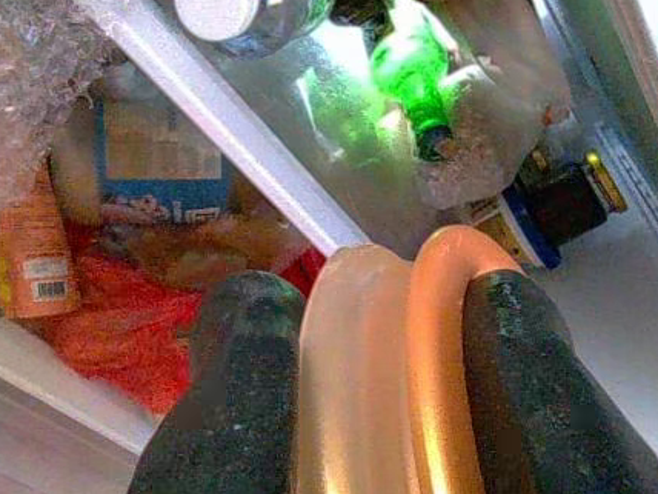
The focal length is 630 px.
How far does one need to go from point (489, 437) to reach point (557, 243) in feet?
1.800

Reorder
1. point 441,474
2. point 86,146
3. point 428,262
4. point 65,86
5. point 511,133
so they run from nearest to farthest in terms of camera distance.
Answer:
point 441,474
point 428,262
point 65,86
point 86,146
point 511,133

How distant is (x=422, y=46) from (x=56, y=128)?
14.05 inches

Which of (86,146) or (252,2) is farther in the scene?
(86,146)

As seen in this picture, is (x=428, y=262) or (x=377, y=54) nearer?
(x=428, y=262)

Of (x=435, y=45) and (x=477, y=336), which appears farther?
(x=435, y=45)

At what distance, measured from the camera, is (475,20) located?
1.595ft

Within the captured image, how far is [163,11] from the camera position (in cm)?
23.6

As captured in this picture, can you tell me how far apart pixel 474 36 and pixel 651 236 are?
0.762ft

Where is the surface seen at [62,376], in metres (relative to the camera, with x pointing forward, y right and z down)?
(0.388, -0.167, 0.081)

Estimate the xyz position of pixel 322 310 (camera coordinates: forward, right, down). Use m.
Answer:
(0.090, -0.001, 0.009)

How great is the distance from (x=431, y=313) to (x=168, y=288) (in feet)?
1.197

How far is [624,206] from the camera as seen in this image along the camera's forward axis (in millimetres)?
543

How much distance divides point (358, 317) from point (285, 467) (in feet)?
0.096

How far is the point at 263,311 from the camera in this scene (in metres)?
0.085

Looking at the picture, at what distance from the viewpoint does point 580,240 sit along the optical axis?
58.7 centimetres

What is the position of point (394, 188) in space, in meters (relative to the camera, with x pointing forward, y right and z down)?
(0.534, 0.056, -0.049)

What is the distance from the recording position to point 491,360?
0.240 feet

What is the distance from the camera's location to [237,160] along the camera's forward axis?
0.263m

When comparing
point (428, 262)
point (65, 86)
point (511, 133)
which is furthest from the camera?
point (511, 133)

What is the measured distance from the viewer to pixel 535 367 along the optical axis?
69mm

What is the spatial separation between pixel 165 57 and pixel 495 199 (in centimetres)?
39.2

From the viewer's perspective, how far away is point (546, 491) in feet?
0.187
